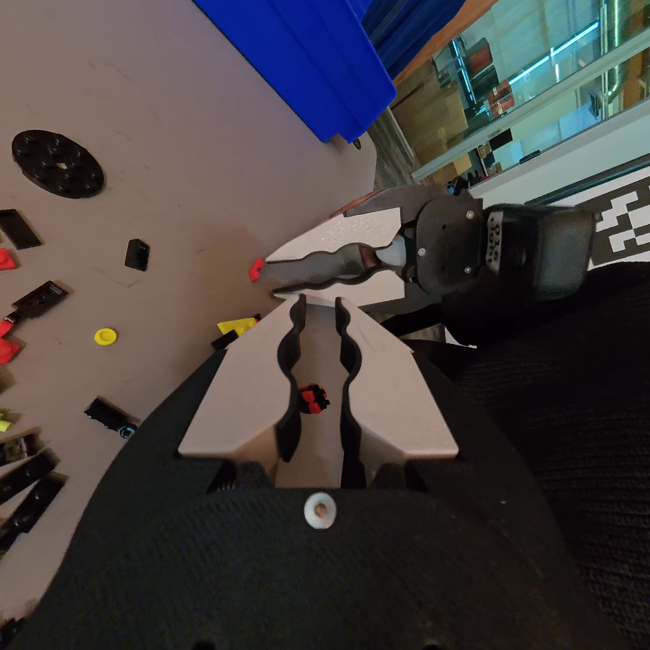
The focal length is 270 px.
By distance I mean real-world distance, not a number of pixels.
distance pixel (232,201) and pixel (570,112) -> 5.77 meters
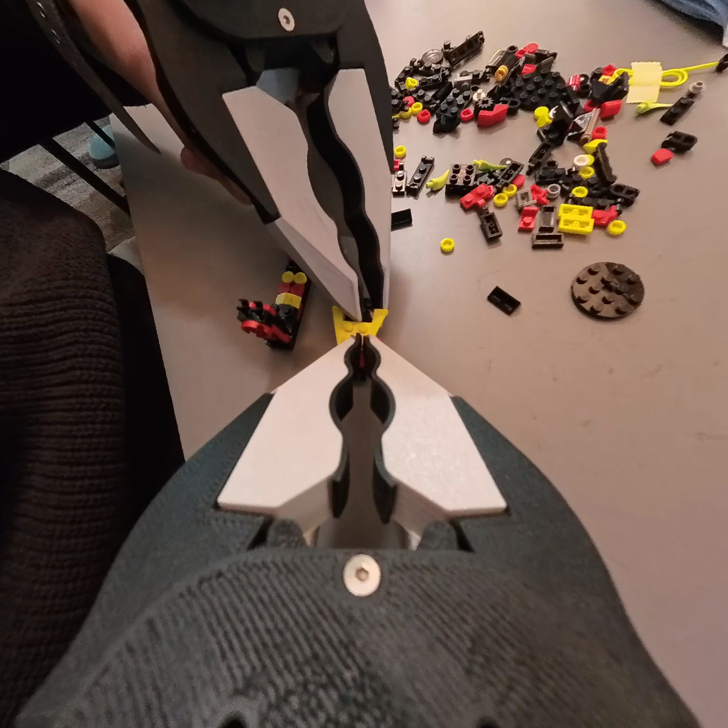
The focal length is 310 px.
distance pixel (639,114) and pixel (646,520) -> 0.23 meters
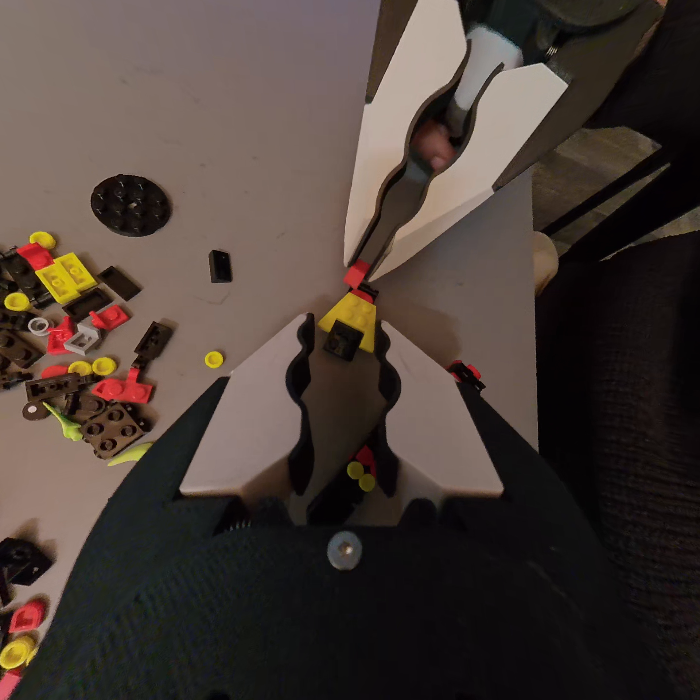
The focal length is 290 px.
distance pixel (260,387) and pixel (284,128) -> 0.17 meters
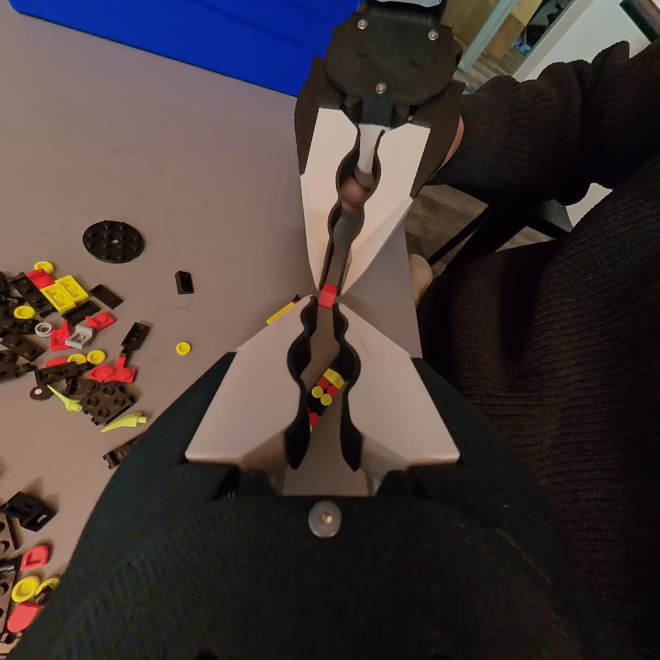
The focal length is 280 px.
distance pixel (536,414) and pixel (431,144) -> 0.18 meters
